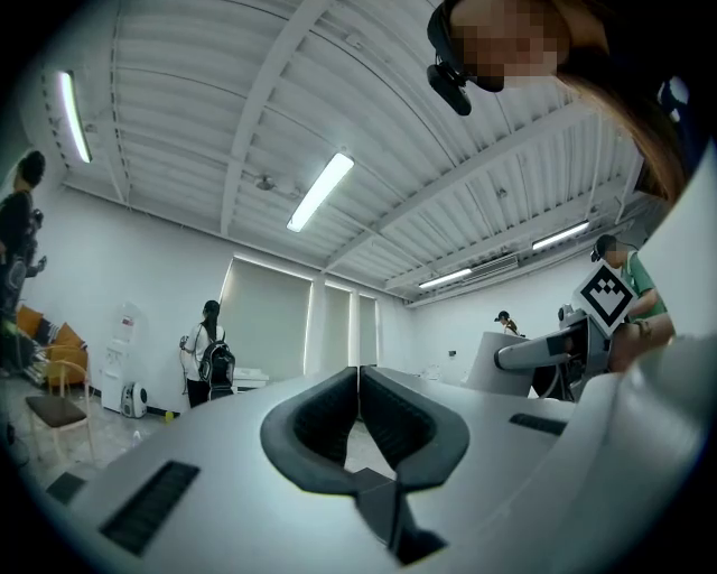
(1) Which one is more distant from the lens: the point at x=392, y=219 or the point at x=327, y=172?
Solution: point at x=392, y=219
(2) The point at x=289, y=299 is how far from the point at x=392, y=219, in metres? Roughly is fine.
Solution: 2.5
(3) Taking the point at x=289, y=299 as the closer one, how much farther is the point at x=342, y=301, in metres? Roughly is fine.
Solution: 0.9
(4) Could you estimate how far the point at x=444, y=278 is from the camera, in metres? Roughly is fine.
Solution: 3.7
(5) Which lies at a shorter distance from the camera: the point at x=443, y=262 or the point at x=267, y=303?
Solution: point at x=267, y=303
